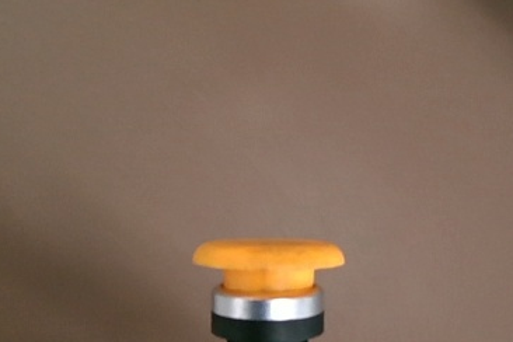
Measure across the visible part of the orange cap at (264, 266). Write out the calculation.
Physical size ≈ 3.5 cm
Edge pixels: (208, 266), (334, 266)
Size in the image = 334 - 208 = 126 px
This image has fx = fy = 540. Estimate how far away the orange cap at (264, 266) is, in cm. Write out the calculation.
Distance from the camera = focal length · physical size / size in the image = 540 · 3.5 / 126 = 15.0 cm
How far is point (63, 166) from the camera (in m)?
0.461
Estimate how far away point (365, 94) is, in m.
0.495
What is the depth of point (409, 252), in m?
0.502
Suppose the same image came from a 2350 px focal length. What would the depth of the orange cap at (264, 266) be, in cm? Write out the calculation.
Distance from the camera = focal length · physical size / size in the image = 2350 · 3.5 / 126 = 65.3 cm
